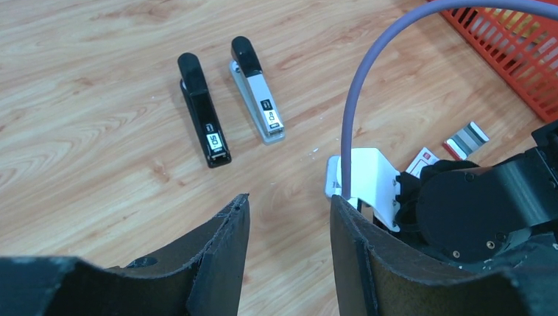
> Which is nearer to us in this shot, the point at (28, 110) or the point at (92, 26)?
The point at (28, 110)
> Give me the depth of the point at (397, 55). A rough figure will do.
54 centimetres
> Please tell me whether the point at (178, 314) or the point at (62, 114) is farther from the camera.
The point at (62, 114)
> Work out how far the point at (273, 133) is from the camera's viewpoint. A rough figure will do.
43 centimetres
